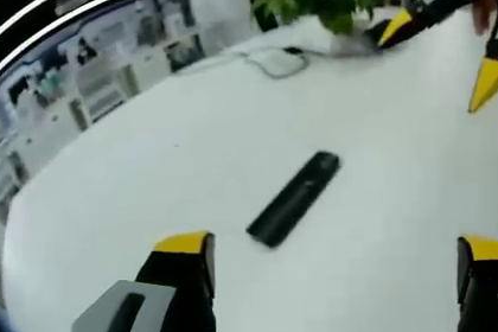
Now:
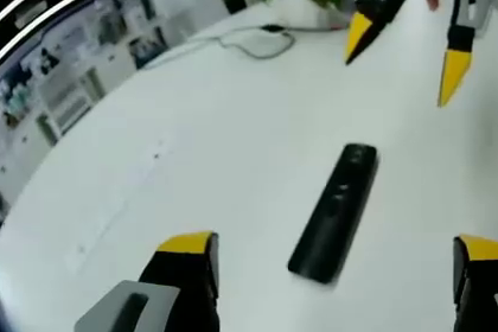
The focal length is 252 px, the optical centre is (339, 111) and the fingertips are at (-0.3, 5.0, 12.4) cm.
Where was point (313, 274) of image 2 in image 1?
[264, 240]
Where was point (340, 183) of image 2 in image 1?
[307, 180]
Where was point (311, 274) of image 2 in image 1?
[262, 239]
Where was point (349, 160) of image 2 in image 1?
[316, 164]
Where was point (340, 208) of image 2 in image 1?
[299, 198]
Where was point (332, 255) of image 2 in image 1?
[281, 231]
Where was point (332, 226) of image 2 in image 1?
[290, 210]
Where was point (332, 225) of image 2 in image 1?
[289, 209]
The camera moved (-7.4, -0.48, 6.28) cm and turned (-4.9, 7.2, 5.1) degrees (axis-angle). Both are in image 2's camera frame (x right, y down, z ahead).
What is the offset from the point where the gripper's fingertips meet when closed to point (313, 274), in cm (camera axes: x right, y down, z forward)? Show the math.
In image 1: (264, 240)
Lens distortion: too large to triangulate
Depth by eye: about 16.4 cm
Right of the camera: about -2.0 cm
Down from the camera: about 12.5 cm
From the fingertips = (right, down, depth) - fingertips = (-2.0, 12.5, 16.4) - (-0.3, 5.0, 12.4) = (-1.7, 7.5, 4.0) cm
Between the fingers? no
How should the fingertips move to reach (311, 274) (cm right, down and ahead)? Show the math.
In image 1: (262, 239)
Lens distortion: too large to triangulate
Depth by eye: about 16.4 cm
Right of the camera: about -2.1 cm
Down from the camera: about 12.5 cm
From the fingertips = (right, down, depth) - fingertips = (-2.1, 12.5, 16.4) - (-0.3, 5.0, 12.4) = (-1.8, 7.5, 4.0) cm
Between the fingers? no
